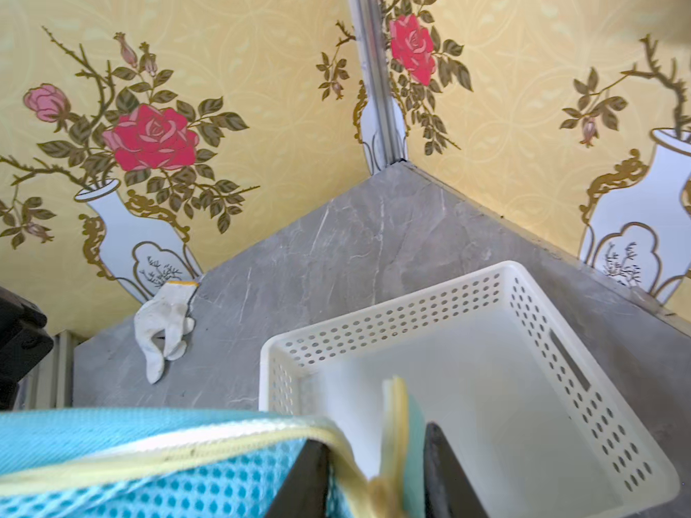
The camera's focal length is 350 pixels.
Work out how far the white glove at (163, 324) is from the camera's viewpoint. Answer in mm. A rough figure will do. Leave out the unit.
608
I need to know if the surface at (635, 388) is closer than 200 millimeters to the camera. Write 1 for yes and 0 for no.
0
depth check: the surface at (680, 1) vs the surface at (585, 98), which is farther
surface at (585, 98)
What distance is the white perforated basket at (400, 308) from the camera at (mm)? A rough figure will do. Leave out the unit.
458
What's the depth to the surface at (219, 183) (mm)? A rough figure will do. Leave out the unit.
694
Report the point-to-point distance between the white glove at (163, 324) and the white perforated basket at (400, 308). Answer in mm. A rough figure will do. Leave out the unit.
405
